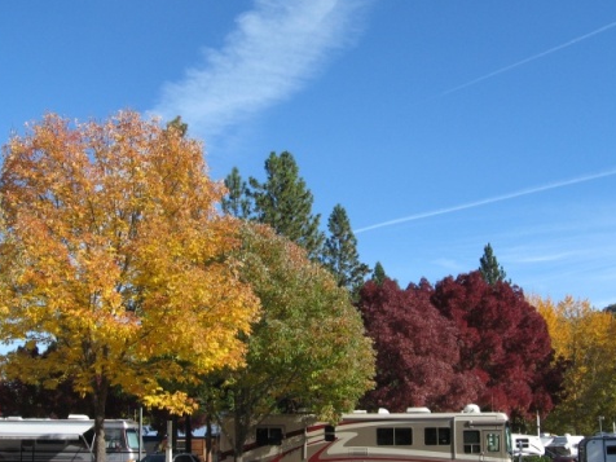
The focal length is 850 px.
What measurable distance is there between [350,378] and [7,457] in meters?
21.1

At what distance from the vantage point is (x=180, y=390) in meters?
26.2

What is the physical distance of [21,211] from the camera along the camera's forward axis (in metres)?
21.5

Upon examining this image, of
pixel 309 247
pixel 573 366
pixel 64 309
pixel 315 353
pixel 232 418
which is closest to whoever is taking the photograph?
pixel 64 309

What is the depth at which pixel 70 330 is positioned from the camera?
71.1 ft

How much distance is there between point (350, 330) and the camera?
86.8 feet

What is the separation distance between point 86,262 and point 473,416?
1551 centimetres

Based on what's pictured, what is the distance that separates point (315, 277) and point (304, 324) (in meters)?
1.92

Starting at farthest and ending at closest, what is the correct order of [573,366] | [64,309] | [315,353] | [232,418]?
[573,366], [232,418], [315,353], [64,309]

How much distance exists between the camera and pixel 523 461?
131ft

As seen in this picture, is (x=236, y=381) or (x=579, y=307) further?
(x=579, y=307)

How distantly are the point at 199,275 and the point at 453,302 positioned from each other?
2827cm

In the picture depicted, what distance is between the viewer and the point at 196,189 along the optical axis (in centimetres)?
2305

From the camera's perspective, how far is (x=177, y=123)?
39.3 metres

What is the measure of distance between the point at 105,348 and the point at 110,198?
3977 millimetres

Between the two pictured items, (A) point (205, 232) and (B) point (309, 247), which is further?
(B) point (309, 247)

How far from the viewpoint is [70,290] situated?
67.4ft

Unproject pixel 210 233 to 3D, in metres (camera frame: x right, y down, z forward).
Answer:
(-2.59, 0.07, 22.43)

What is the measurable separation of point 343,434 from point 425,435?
287 cm

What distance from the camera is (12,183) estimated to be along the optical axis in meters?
22.9

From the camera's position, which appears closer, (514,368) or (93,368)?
(93,368)

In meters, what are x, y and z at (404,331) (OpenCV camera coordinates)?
(4.60, 4.82, 40.21)

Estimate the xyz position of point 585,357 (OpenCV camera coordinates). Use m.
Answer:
(21.08, 9.63, 63.92)
